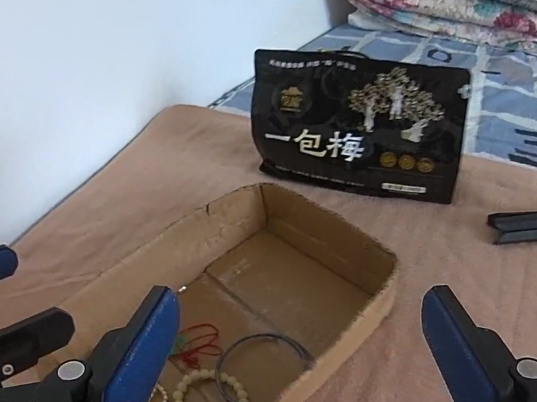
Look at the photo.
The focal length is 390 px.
The true length of the black snack bag at column 345, row 121, not its pixel size, is 23 cm.
